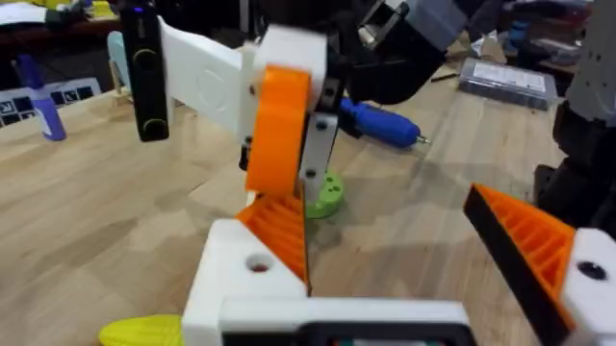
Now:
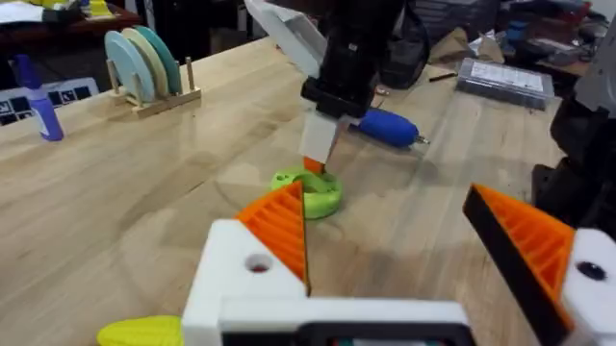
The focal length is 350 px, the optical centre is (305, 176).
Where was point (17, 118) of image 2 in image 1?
[20, 118]
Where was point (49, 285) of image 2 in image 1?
[51, 284]
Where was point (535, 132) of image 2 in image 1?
[537, 132]
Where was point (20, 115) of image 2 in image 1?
[23, 115]
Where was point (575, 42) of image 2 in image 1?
[577, 43]
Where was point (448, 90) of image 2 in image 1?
[449, 91]
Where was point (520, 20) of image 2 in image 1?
[522, 21]
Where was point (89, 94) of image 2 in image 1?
[91, 94]
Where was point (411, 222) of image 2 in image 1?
[412, 222]
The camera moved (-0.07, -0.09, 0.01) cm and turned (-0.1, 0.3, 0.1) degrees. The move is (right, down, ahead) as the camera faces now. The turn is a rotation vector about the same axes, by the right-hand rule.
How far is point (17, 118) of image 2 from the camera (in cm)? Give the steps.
Same point in image 1: (20, 118)
Lens distortion: small
Corrected for the turn = (20, 118) rotated by (0.1, -0.3, -0.1) degrees = (17, 118)
Disparity in x = 17 - 17 = 0 px, too small to triangulate
Estimated depth ≈ 128.6 cm
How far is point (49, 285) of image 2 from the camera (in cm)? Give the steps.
Same point in image 1: (51, 284)
Lens distortion: small
Corrected for the turn = (51, 284) rotated by (0.1, -0.3, -0.1) degrees = (49, 284)
Disparity in y = 284 - 285 = -1 px, too small to triangulate
Estimated depth ≈ 31.2 cm
